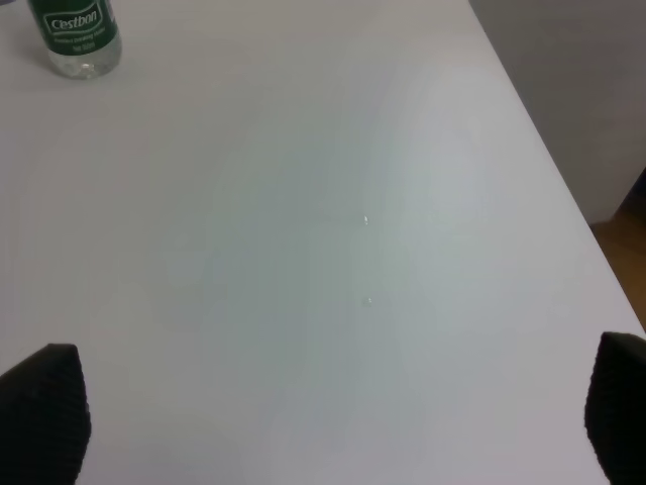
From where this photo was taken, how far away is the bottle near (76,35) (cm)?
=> Estimated at 47.9 cm.
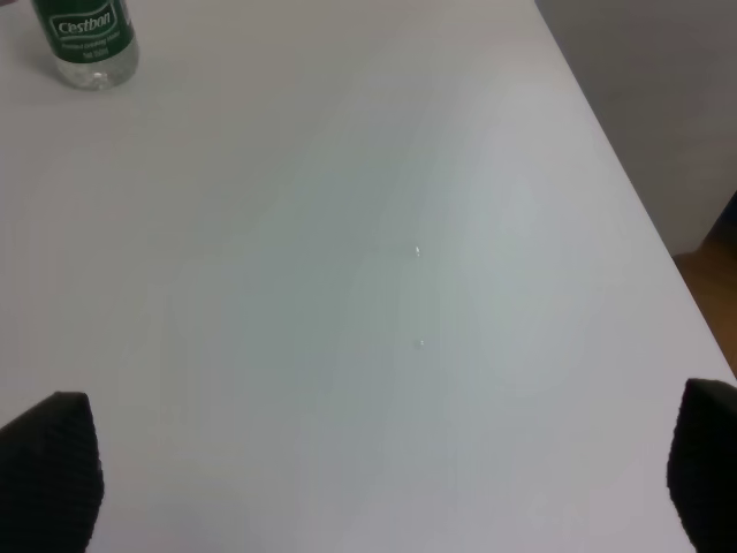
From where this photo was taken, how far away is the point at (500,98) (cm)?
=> Estimated at 51.9 cm.
